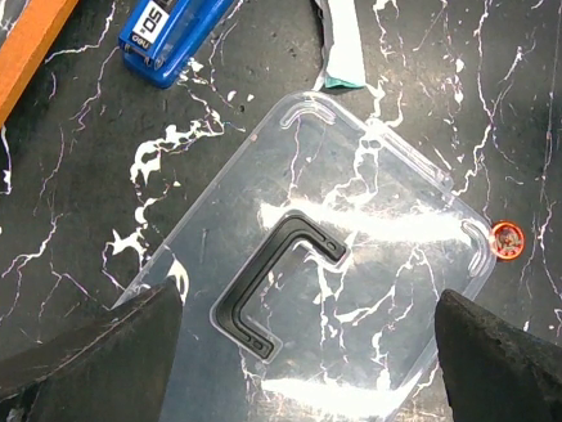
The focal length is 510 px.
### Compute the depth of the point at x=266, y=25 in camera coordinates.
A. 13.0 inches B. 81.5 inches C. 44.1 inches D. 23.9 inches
A

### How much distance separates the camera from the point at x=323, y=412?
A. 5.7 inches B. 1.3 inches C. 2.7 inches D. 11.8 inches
D

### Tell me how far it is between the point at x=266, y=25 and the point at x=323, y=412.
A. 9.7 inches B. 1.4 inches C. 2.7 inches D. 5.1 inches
A

